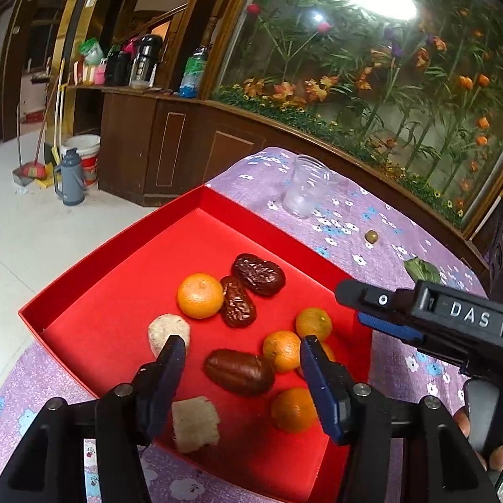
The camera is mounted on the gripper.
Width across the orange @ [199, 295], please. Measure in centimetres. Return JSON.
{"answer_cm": 3.5}
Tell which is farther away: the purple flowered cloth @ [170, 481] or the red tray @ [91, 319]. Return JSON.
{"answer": "red tray"}
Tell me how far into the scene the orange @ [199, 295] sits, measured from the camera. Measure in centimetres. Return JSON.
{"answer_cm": 17.9}
